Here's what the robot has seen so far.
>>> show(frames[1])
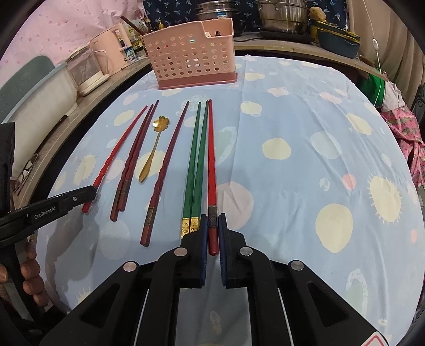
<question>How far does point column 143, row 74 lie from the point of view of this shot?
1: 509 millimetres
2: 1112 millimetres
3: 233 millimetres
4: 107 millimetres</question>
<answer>1</answer>
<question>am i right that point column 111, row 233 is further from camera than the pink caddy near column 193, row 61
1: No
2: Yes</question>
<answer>1</answer>
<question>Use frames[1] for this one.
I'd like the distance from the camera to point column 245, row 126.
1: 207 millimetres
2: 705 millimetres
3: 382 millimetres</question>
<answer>1</answer>
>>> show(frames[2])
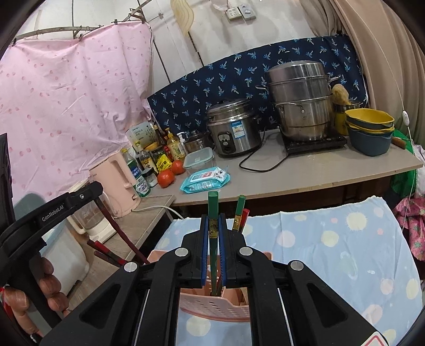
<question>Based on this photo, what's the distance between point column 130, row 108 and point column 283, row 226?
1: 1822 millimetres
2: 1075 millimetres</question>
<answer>2</answer>
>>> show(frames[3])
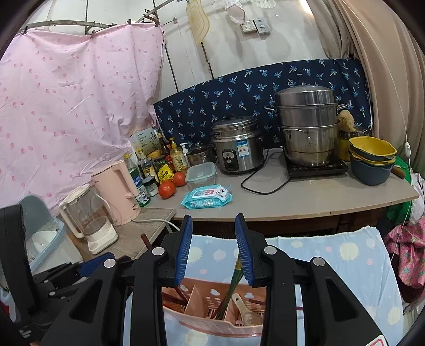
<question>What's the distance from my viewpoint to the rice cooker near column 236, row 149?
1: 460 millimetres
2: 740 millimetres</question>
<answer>2</answer>
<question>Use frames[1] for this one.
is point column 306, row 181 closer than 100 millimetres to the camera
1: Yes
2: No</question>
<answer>2</answer>
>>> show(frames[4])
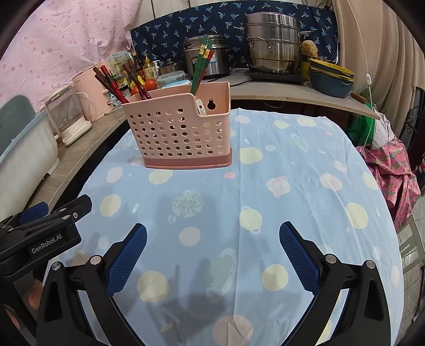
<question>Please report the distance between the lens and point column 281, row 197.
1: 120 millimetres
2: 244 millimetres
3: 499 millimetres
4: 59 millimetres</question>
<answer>2</answer>
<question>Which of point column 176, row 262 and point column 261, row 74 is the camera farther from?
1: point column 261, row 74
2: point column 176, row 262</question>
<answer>1</answer>
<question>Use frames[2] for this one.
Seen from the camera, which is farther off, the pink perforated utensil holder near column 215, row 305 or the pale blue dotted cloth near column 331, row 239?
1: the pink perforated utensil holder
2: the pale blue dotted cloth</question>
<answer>2</answer>
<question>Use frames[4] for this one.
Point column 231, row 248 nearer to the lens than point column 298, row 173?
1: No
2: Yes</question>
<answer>2</answer>
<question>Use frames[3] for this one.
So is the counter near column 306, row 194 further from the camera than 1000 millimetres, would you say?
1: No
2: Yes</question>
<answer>1</answer>
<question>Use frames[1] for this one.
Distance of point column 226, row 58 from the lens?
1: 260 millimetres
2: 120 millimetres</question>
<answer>1</answer>
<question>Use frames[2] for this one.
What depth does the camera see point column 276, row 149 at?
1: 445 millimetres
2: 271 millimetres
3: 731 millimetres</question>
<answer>3</answer>
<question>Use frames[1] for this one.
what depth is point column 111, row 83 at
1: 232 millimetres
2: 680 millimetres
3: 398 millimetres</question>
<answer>3</answer>
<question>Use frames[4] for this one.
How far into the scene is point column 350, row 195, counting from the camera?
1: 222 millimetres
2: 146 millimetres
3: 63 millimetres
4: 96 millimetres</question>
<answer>1</answer>
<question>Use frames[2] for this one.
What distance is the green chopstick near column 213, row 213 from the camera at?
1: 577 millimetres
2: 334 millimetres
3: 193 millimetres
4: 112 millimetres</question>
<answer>4</answer>
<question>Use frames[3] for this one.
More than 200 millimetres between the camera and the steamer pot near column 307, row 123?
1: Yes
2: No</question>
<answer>1</answer>
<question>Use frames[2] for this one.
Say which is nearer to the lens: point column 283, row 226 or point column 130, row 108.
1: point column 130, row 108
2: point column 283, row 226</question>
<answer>2</answer>
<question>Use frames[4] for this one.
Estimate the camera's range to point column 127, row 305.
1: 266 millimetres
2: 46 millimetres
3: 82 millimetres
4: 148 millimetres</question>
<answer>4</answer>
